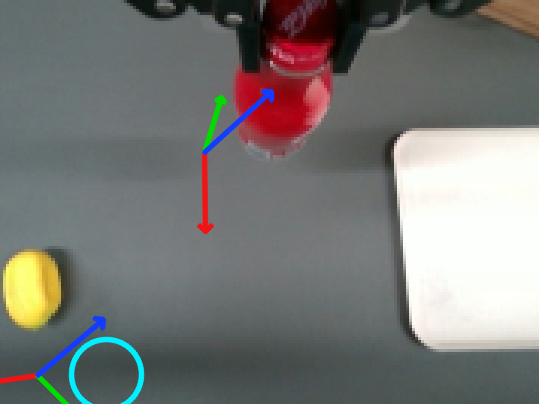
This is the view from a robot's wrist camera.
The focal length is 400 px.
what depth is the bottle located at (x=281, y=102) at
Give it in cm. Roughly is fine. Roughly 17 cm
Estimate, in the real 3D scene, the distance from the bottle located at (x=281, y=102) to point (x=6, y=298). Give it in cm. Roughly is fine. Roughly 41 cm
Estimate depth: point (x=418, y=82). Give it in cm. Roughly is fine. Roughly 52 cm
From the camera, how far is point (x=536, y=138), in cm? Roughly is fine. Roughly 49 cm
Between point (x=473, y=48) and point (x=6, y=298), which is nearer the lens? Point (x=6, y=298)
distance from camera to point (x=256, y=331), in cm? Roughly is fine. Roughly 45 cm
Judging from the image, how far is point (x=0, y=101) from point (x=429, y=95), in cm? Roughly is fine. Roughly 57 cm
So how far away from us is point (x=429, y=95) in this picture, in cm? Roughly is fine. Roughly 51 cm
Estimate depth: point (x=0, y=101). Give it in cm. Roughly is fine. Roughly 53 cm
